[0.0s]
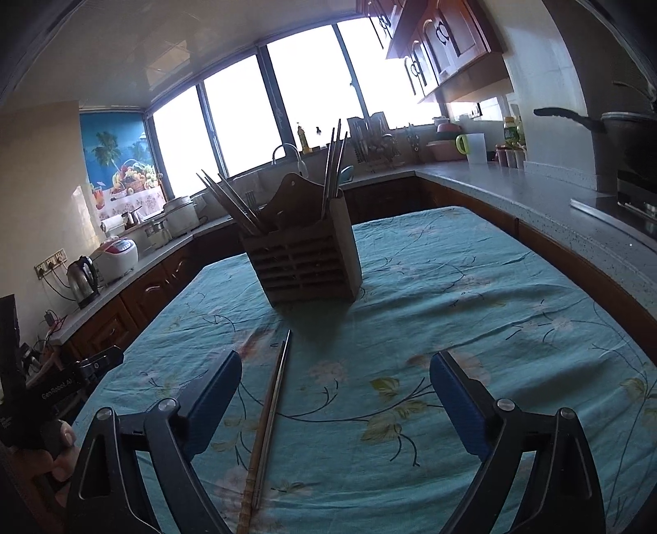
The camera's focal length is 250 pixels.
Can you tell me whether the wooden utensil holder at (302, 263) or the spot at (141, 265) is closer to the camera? wooden utensil holder at (302, 263)
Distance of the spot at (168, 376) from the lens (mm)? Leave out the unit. 286
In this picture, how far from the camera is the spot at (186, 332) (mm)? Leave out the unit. 385
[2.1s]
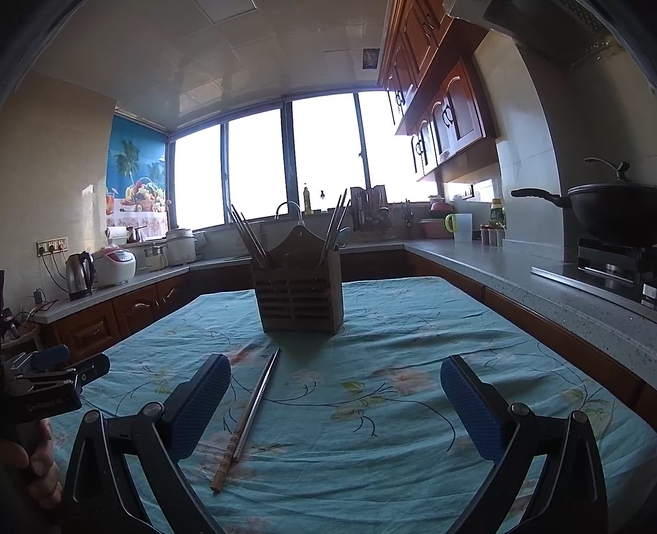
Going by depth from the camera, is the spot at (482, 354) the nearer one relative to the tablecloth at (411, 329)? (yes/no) yes
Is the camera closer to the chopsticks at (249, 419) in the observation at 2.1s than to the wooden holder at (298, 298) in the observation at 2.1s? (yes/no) yes
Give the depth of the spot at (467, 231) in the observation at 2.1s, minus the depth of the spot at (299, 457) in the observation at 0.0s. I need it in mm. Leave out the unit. 1079
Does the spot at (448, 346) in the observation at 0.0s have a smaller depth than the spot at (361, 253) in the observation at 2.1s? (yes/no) yes
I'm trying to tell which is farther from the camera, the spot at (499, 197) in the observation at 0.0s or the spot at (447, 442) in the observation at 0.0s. spot at (499, 197) in the observation at 0.0s
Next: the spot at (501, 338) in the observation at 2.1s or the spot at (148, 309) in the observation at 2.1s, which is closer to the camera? spot at (501, 338) in the observation at 2.1s
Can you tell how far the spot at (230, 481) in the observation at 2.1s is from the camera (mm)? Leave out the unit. 135
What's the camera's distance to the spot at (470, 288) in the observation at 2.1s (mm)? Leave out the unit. 587
